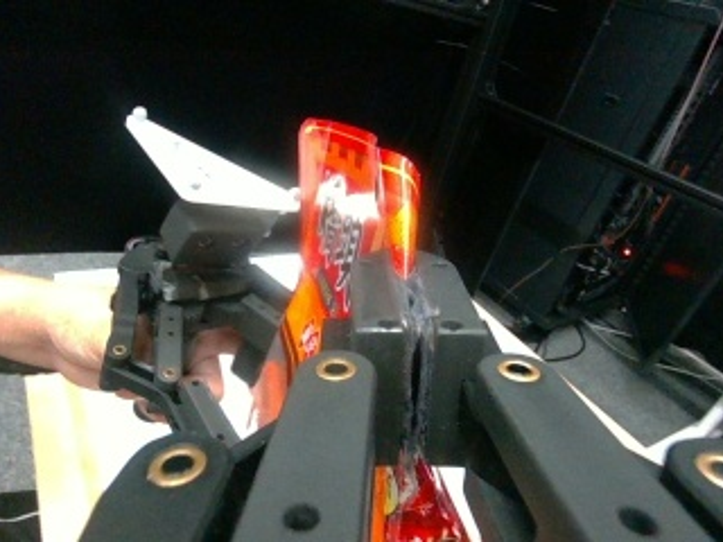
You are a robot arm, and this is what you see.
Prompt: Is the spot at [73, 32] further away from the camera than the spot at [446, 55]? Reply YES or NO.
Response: NO

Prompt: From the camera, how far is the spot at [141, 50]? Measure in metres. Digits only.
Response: 1.04

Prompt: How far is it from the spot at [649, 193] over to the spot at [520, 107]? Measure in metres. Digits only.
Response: 0.71

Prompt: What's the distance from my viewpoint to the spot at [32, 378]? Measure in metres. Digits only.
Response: 0.44

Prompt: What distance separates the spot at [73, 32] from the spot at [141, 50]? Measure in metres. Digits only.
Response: 0.13

